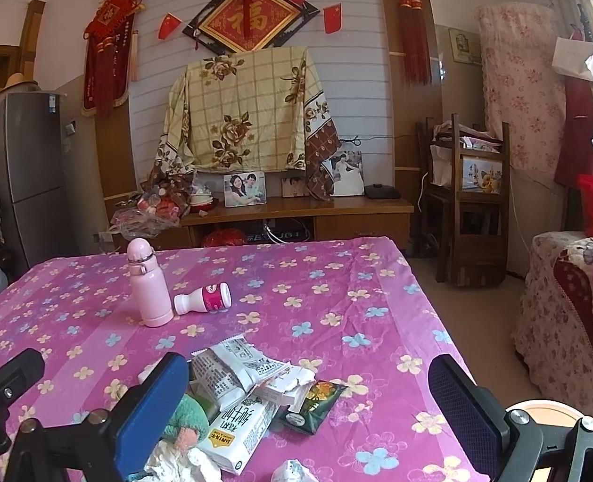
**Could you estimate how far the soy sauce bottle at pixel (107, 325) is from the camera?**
I don't see the soy sauce bottle anywhere in the frame.

**Quick one: the surface at (441, 353) nearer the lens than the dark green packet? Write 1 for yes and 0 for no.**
0

**Is it the pink bottle at pixel (148, 286) or the surface at (469, 163) that's farther from the camera?**
the surface at (469, 163)

